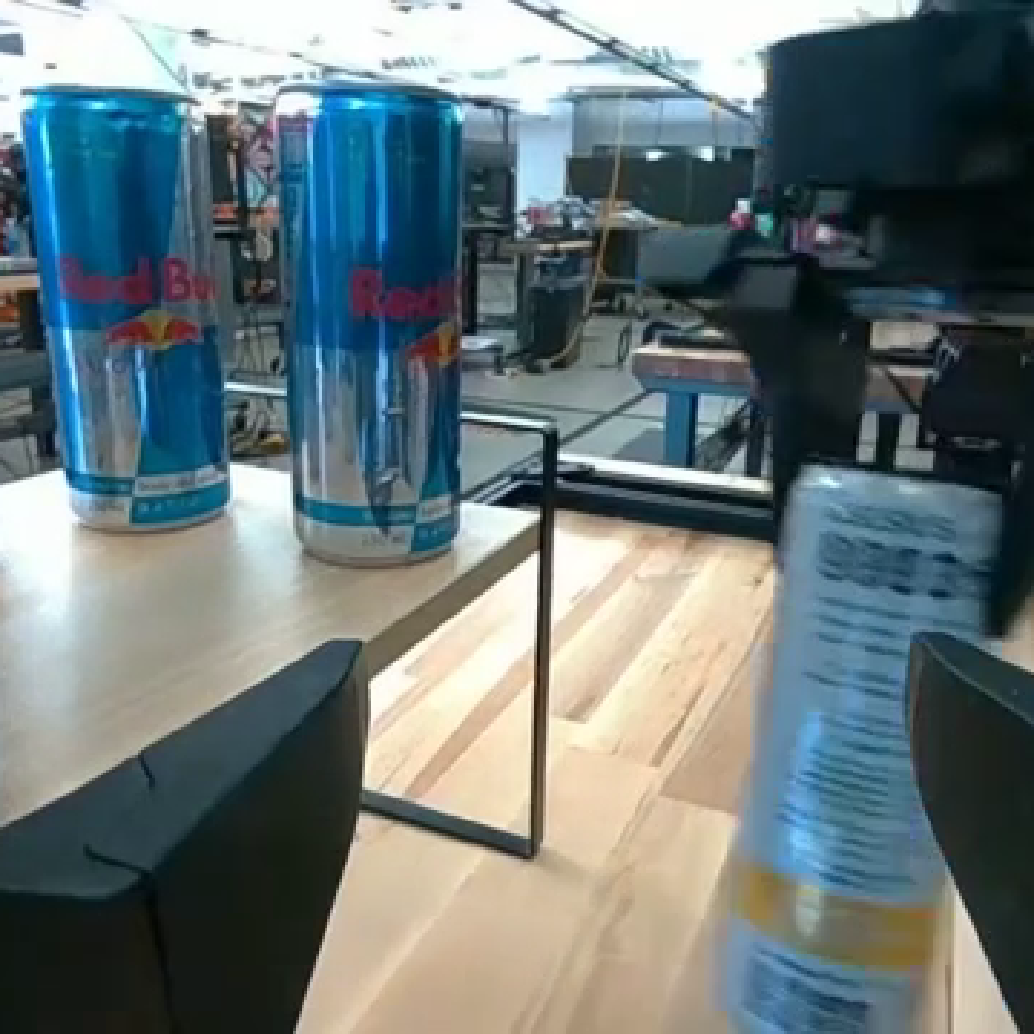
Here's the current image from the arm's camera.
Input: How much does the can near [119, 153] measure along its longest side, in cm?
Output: Approximately 13.6cm.
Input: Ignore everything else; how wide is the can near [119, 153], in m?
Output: Something like 0.052m.
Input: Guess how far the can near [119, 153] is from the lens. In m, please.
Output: Somewhere near 0.275m.
